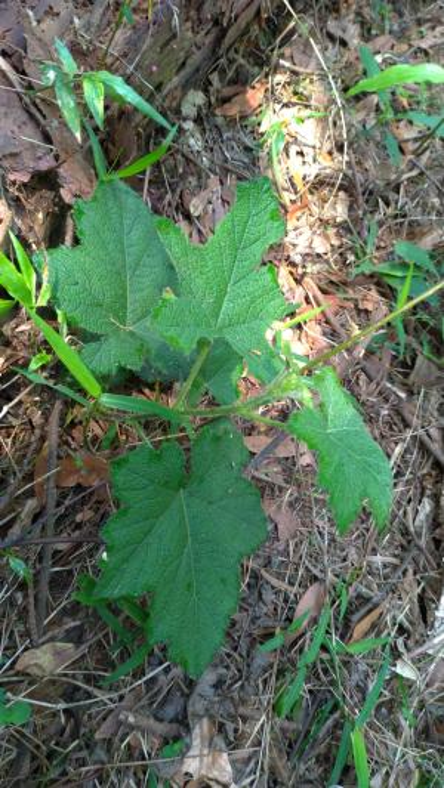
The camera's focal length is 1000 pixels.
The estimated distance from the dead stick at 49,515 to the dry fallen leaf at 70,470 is 3.2 cm.
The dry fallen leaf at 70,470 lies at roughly 62.8 cm from the camera.
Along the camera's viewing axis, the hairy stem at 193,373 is 59.1 cm out.
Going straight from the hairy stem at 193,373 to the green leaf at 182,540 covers 9.8 cm.
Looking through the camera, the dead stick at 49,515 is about 61.1 cm away.
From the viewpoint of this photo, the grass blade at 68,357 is 57.5 cm away.
